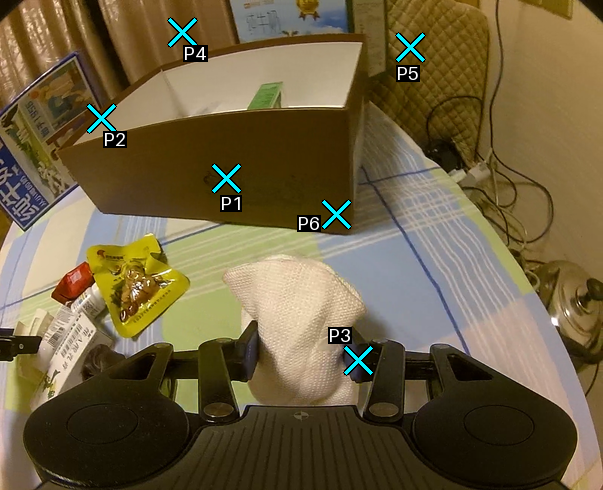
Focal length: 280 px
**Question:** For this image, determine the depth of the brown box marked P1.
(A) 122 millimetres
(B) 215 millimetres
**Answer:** B

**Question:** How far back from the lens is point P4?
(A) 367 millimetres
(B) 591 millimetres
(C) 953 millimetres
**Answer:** C

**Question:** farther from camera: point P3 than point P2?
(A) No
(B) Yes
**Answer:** A

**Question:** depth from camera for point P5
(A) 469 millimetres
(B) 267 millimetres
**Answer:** A

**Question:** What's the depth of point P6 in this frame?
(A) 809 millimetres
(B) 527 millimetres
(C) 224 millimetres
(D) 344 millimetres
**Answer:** C

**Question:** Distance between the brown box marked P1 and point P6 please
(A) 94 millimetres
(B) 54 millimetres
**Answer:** A

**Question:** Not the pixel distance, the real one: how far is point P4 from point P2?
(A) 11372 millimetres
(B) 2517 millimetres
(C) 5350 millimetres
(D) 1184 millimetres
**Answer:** D

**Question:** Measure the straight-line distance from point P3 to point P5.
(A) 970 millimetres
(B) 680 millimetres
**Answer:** B

